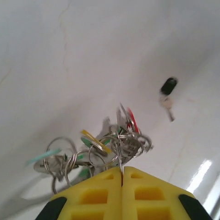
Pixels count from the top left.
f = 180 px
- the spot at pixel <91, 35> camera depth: 406 mm.
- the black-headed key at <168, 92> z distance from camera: 359 mm.
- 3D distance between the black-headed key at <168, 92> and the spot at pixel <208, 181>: 179 mm.
